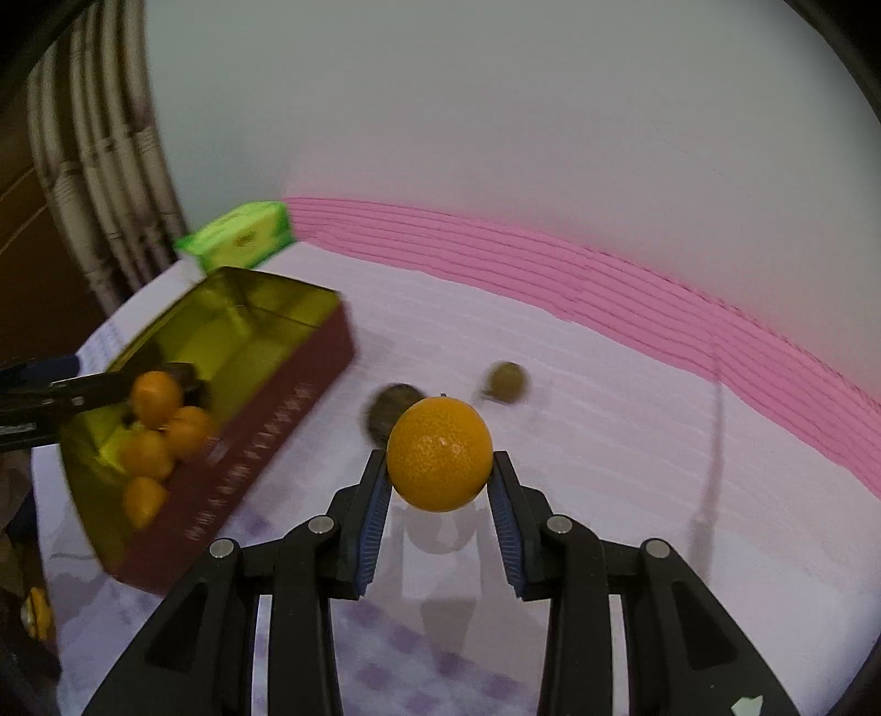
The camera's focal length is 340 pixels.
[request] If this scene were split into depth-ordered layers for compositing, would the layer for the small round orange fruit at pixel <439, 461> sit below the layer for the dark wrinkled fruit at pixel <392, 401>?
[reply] No.
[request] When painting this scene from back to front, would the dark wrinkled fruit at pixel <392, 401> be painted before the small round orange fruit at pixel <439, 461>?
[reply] Yes.
